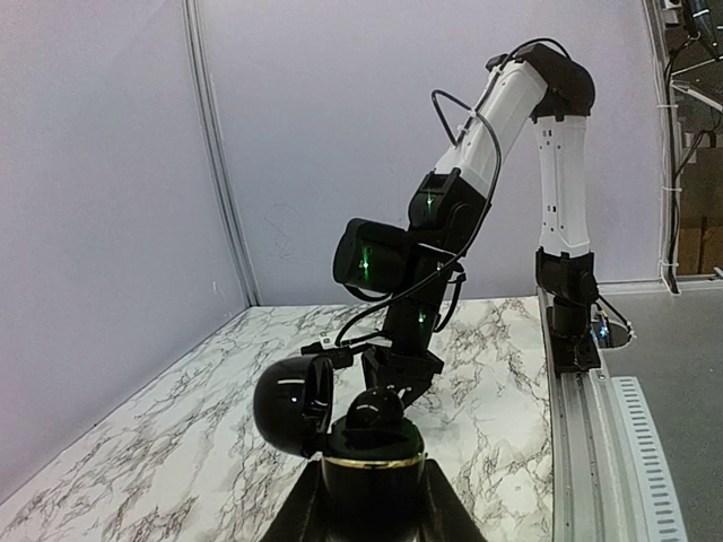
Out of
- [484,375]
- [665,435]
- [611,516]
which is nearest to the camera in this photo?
[611,516]

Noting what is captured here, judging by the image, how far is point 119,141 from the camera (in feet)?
2.091

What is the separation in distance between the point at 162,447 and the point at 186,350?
0.366 metres

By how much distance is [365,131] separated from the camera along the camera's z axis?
30.05 inches

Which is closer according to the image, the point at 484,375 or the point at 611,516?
the point at 611,516

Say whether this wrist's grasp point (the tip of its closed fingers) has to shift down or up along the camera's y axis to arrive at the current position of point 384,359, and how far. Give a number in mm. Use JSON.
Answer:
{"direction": "down", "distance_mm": 32}

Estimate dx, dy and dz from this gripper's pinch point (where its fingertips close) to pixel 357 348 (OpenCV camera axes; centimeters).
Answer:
(-1.3, 2.1, 30.9)

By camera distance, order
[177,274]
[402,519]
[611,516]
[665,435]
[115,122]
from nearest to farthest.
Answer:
[402,519] → [611,516] → [665,435] → [115,122] → [177,274]

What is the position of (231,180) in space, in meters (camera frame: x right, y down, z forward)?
(-0.357, -0.256, 0.925)

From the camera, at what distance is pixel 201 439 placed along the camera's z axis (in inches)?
18.72

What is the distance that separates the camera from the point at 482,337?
60.9cm

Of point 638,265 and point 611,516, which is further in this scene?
point 638,265

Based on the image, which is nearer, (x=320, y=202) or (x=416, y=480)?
(x=416, y=480)

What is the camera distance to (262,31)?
74.9 centimetres

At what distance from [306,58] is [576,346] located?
0.777 metres

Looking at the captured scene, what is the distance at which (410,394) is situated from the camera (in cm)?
41.2

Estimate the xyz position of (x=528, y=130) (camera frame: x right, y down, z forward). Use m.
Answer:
(0.306, -0.284, 0.651)

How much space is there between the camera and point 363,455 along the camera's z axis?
7.2cm

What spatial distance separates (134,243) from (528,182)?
2.625 feet

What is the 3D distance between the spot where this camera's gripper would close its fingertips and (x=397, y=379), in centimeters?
31.3

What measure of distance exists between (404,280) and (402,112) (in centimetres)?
47.1

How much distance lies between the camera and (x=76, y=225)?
554 mm

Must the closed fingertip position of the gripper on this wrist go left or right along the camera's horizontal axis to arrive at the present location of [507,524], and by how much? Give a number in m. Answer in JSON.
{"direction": "right", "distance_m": 0.125}

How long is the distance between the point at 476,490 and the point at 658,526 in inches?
7.32

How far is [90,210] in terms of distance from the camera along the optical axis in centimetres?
58.5

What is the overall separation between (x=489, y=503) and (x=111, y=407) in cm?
66.6

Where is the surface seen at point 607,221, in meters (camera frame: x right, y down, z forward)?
(0.473, -0.113, 0.650)
